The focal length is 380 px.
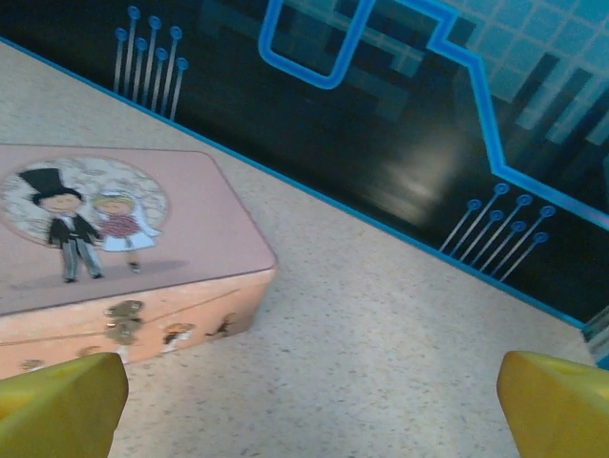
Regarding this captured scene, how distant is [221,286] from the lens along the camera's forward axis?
276mm

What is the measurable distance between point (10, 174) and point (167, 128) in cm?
33.4

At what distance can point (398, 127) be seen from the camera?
548 millimetres

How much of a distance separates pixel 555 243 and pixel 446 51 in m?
0.329

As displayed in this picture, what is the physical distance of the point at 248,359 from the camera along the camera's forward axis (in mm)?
326

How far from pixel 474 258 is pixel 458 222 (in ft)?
0.235

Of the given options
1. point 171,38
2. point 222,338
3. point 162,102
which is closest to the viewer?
point 222,338

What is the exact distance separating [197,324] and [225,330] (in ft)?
0.120

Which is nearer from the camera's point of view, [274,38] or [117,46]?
[274,38]

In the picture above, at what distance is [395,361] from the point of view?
0.383 meters

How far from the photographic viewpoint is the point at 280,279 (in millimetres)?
418

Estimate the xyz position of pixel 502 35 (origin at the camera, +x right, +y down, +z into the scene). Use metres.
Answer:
(0.246, -0.239, 0.460)

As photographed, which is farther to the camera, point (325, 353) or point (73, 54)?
point (73, 54)

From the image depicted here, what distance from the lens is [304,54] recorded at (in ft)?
1.758

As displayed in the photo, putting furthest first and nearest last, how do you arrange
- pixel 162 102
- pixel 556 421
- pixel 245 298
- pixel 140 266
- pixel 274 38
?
pixel 162 102 → pixel 274 38 → pixel 245 298 → pixel 140 266 → pixel 556 421

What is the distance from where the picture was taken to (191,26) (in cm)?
55.9

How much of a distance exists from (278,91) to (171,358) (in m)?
0.420

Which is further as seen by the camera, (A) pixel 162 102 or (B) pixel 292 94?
(A) pixel 162 102

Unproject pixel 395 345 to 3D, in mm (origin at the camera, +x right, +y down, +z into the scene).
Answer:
(99, 126, 402)

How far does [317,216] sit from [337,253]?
0.078 m

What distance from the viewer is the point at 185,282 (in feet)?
0.843

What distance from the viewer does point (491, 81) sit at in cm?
48.7

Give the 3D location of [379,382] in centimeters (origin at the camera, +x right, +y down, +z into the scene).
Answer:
(7.2, 14.8, 35.5)
